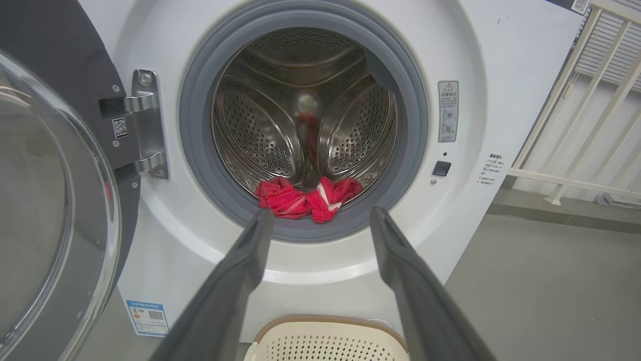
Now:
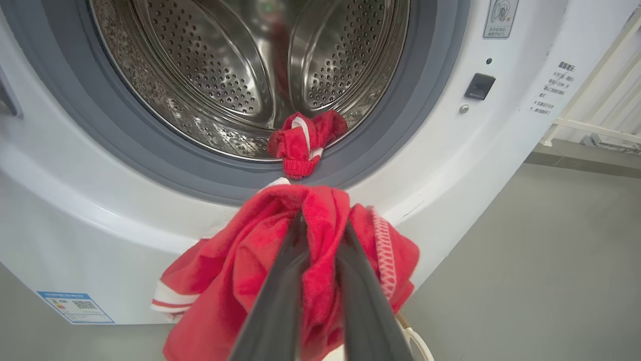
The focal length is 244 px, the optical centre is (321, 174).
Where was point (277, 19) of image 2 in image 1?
[311, 112]
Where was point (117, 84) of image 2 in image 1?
[220, 162]
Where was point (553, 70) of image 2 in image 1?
[486, 159]
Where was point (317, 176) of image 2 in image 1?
[336, 222]
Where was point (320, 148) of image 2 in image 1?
[339, 203]
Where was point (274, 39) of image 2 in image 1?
[309, 125]
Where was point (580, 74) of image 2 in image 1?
[508, 160]
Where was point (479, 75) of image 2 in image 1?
[440, 162]
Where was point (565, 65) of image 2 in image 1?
[494, 155]
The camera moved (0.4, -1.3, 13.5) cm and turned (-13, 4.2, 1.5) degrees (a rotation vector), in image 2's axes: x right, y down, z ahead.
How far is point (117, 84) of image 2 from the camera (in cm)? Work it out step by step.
Same point in image 1: (220, 162)
Lens distortion: too large to triangulate
Depth by eye ≈ 21.8 cm
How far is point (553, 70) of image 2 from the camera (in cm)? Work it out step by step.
Same point in image 1: (486, 159)
Lens distortion: too large to triangulate
Depth by eye ≈ 19.6 cm
